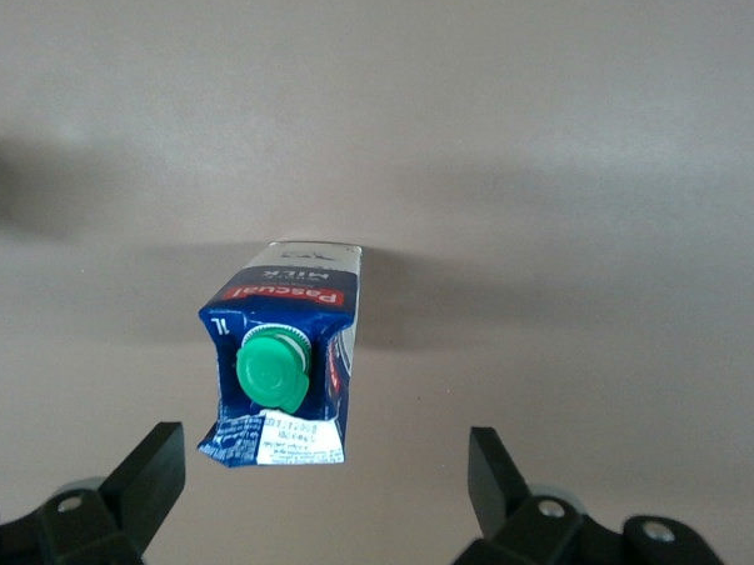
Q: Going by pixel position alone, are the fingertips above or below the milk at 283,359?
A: below
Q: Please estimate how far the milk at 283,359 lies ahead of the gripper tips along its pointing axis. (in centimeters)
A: 3.9 cm
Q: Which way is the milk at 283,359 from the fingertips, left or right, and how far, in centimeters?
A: left by 2.1 cm
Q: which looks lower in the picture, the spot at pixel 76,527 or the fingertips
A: the spot at pixel 76,527
